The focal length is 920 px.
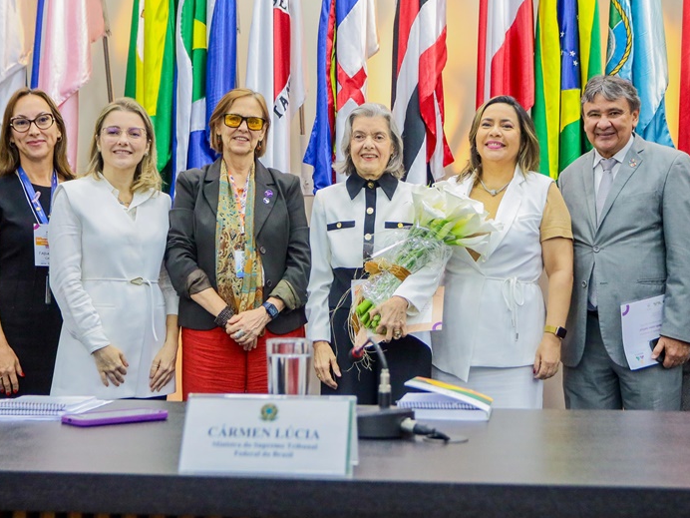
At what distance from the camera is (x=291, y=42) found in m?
3.86

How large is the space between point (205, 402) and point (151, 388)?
64.8 inches

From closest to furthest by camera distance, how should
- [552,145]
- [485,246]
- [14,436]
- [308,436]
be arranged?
[308,436] < [14,436] < [485,246] < [552,145]

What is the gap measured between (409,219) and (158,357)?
88cm

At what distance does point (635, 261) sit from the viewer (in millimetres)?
2692

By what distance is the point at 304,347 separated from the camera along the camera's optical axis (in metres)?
1.57

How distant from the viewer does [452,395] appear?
1.78m

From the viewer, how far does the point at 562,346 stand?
2.83m

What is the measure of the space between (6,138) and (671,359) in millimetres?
2198

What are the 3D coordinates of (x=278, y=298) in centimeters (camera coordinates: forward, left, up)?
(279, 20, -12)

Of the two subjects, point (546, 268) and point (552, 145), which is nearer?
point (546, 268)

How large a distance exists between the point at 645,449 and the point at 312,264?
1575 mm

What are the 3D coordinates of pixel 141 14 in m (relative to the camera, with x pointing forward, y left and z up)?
(3.77, 0.83, 1.00)

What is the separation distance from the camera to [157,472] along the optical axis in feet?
4.02

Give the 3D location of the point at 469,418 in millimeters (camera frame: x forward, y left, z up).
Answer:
(1718, -232, -297)

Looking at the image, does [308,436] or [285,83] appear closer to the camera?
[308,436]

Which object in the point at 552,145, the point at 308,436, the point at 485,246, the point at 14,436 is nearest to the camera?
the point at 308,436

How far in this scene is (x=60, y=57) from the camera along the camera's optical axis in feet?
12.2

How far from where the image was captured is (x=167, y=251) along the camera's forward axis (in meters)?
2.86

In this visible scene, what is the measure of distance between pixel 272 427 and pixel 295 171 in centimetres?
297

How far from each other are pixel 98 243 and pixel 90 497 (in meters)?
1.69

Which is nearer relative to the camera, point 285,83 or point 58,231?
point 58,231

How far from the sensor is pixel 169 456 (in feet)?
4.42
